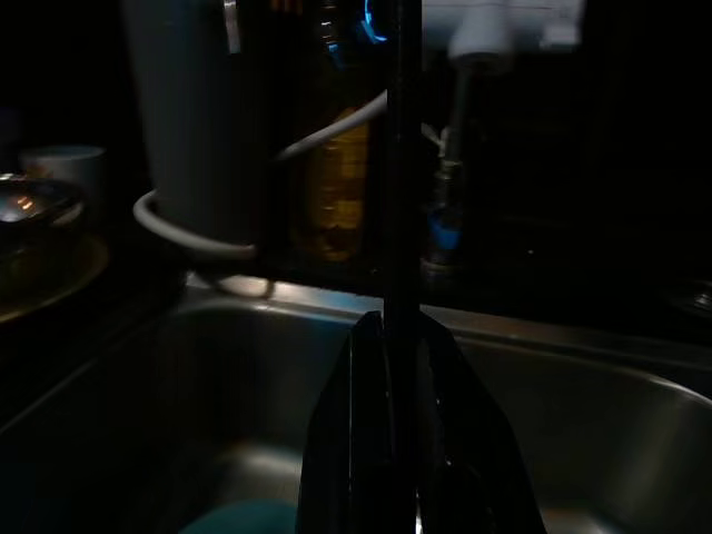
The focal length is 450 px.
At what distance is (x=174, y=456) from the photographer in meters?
0.424

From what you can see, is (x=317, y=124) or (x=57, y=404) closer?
(x=57, y=404)

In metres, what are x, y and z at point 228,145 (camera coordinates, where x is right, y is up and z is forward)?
(-0.112, 0.102, 0.399)

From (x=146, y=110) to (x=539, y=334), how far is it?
38.9cm

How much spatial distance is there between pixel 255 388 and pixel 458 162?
11.12 inches

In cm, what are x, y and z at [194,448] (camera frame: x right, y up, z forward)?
(-15.7, -18.5, 43.6)

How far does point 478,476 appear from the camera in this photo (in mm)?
62

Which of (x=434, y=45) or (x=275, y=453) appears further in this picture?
(x=275, y=453)

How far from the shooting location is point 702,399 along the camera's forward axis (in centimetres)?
32.5

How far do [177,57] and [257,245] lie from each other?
0.179 meters

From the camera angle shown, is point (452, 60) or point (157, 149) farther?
point (157, 149)

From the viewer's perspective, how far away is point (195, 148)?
39.2cm

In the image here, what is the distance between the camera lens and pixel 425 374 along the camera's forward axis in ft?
0.260

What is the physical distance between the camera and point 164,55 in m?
0.359

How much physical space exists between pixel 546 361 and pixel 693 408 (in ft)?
0.339

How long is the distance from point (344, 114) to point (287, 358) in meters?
0.236

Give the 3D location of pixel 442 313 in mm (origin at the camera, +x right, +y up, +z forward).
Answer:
(75, -46, 388)

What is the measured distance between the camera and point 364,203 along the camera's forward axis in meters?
0.457

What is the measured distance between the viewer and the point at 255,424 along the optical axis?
445 mm

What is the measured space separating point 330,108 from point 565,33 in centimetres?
23.2

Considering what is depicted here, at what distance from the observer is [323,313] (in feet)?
1.338
